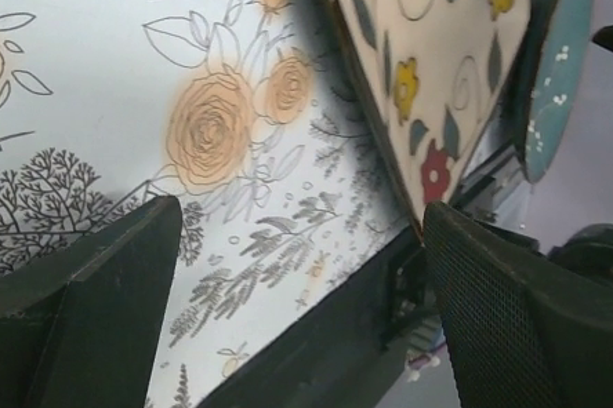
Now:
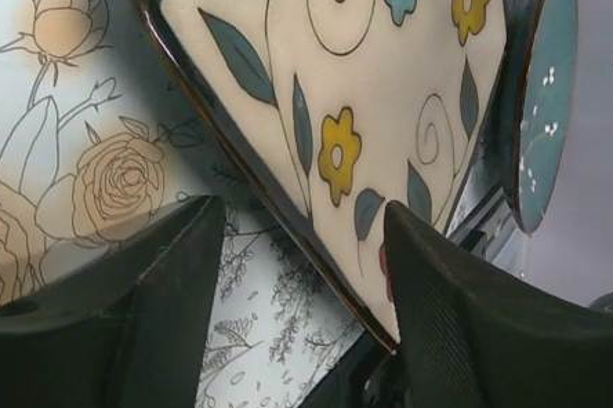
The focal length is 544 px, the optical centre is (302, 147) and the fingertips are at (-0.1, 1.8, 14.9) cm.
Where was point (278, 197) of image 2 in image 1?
[373, 111]
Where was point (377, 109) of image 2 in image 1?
[430, 62]
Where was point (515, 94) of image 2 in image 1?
[531, 65]
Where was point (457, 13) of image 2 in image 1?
out of view
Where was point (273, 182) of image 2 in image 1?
[372, 100]
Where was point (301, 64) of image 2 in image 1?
[390, 24]
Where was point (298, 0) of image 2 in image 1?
out of view
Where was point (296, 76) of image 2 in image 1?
[386, 32]
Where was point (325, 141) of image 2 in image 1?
[397, 79]
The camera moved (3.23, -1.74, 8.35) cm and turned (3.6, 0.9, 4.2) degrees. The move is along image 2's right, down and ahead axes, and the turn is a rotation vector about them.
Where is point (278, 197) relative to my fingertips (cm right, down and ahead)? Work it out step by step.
In image 1: (373, 111)
Lens distortion: small
With the camera's turn undone = (373, 111) rotated by (-3.6, -0.9, -4.2) degrees = (363, 140)
Disparity in x = 363 - 278 = 85 px
Pixels from centre = 363 - 302 = 61 px
Depth = (focal length * move right - pixels from centre * move ahead) / disparity = (544 * 3.23 - 61 * 8.35) / 85 = (1757.12 - 509.35) / 85 = 1247.77 / 85 = 14.7 cm
Right of the camera = (x - centre x) * depth / focal length = (278 - 302) * 14.7 / 544 = -0.6 cm
Down from the camera = (y - centre y) * depth / focal length = (197 - 147) * 14.7 / 544 = 1.4 cm
From the fingertips = (right, down, depth) - fingertips = (-0.6, 1.4, 14.7) - (-0.1, 1.8, 14.9) = (-0.5, -0.4, -0.2) cm
Is that point where the fingertips would close? yes
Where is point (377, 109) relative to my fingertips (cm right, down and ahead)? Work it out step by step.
In image 1: (430, 62)
Lens distortion: small
With the camera's turn undone = (430, 62) rotated by (-3.6, -0.9, -4.2) degrees = (415, 88)
Disparity in x = 415 - 377 = 38 px
Pixels from centre = 415 - 302 = 113 px
Depth = (focal length * move right - pixels from centre * move ahead) / disparity = (544 * 3.23 - 113 * 8.35) / 38 = (1757.12 - 943.55) / 38 = 813.57 / 38 = 21.4 cm
Right of the camera = (x - centre x) * depth / focal length = (377 - 302) * 21.4 / 544 = 3.0 cm
Down from the camera = (y - centre y) * depth / focal length = (109 - 147) * 21.4 / 544 = -1.5 cm
From the fingertips = (right, down, depth) - fingertips = (3.0, -1.5, 21.4) - (-0.1, 1.8, 14.9) = (3.1, -3.3, 6.5) cm
Is that point where the fingertips would close? no
